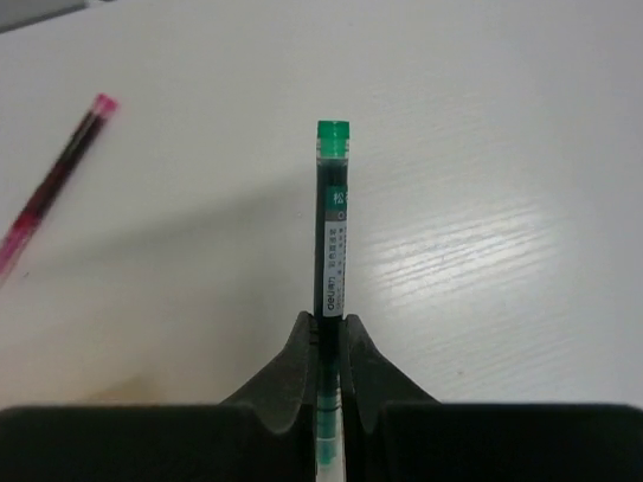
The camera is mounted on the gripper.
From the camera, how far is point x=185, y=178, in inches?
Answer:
I'd say 9.7 in.
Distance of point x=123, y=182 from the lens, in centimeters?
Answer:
Depth: 24.7 cm.
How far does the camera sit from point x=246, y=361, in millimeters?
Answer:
Estimated at 242 mm.
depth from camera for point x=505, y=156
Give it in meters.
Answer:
0.241 m or so.
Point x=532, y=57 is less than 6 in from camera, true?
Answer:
No
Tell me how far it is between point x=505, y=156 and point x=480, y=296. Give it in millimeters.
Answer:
74 mm
